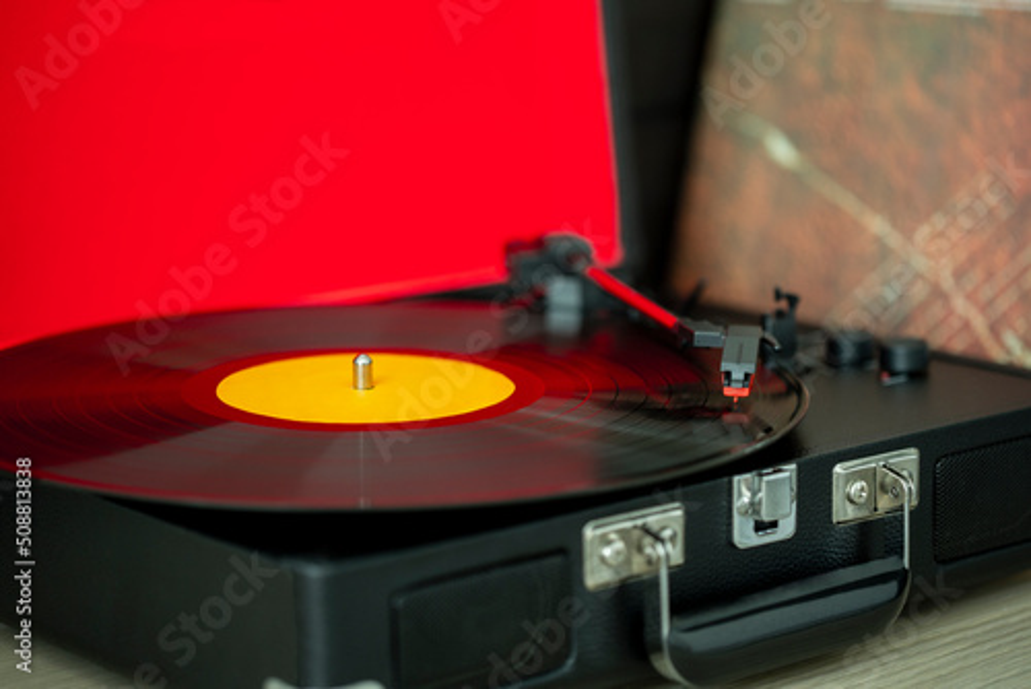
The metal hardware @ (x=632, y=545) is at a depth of 25.9 inches.
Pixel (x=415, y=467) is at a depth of 25.4 inches.
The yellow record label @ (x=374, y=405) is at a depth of 28.6 inches.
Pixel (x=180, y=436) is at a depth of 26.5 inches.
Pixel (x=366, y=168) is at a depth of 36.7 inches.
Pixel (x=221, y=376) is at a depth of 29.7 inches.
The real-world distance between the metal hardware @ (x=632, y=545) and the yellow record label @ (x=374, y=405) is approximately 4.4 inches.
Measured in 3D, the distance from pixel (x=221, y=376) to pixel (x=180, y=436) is 3.2 inches.
